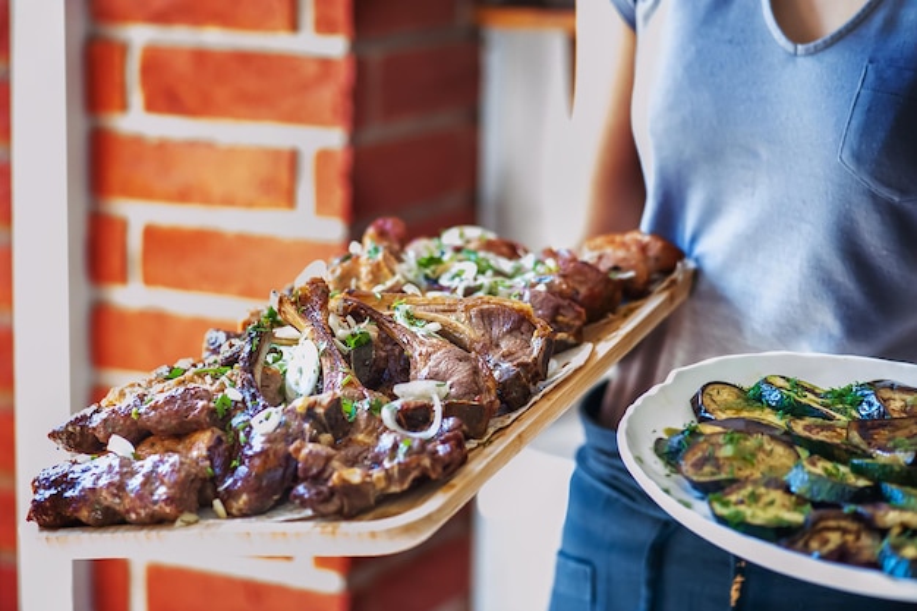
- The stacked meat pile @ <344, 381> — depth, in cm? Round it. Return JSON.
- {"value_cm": 112}
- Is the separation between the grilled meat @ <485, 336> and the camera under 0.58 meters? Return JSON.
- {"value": false}
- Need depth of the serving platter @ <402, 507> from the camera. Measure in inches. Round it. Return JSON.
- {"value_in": 41}
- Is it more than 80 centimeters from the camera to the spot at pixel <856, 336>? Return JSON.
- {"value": true}
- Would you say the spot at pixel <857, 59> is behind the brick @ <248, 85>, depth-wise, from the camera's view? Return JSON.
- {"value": false}
